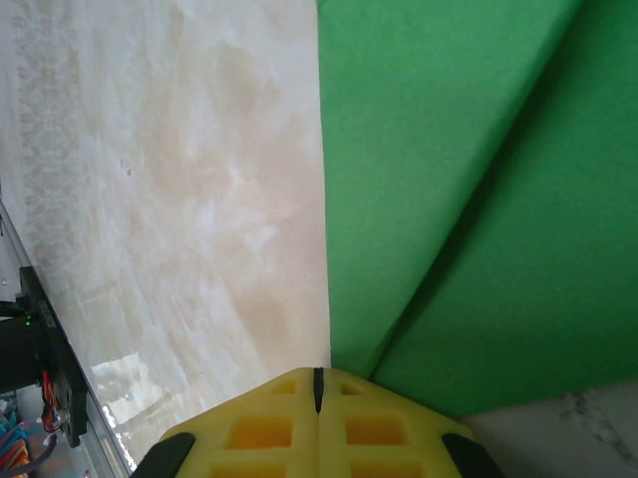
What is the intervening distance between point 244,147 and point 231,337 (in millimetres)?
60

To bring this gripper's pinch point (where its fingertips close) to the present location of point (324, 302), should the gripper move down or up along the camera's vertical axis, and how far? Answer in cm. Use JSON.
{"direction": "up", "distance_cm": 2.1}

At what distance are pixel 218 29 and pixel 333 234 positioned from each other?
0.071 meters

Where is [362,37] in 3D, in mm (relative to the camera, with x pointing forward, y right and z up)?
(74, 8, 39)

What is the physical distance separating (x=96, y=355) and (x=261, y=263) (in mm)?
211

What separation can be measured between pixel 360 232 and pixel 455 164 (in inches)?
0.95

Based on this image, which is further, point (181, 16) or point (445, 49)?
point (181, 16)

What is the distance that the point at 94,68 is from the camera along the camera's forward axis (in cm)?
19.1

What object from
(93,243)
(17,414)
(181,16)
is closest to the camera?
(181,16)

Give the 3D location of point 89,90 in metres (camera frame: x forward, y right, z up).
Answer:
(0.201, -0.119, 0.079)

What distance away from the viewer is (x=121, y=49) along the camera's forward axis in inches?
6.45

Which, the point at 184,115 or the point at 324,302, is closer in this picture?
the point at 324,302

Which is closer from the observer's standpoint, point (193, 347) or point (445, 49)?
point (445, 49)

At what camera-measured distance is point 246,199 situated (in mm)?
111

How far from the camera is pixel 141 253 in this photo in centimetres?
17.6

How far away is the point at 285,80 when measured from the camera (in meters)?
0.094

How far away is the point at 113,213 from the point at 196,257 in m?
0.088

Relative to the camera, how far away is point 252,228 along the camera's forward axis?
11.1 centimetres

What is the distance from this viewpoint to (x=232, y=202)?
0.382 feet

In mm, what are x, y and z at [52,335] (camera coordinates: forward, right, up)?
(328, -226, -78)

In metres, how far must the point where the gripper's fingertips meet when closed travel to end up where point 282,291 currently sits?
0.027

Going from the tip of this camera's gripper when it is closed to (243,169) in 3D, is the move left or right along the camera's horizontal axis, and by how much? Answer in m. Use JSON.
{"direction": "left", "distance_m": 0.022}

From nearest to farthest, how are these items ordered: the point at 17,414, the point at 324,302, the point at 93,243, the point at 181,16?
1. the point at 324,302
2. the point at 181,16
3. the point at 93,243
4. the point at 17,414

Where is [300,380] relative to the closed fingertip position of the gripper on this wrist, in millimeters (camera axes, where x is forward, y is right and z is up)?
(-10, -5, 6)

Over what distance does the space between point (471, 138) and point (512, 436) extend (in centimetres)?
5.0

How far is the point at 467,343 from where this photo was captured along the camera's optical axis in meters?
0.068

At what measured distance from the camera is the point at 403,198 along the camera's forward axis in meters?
0.073
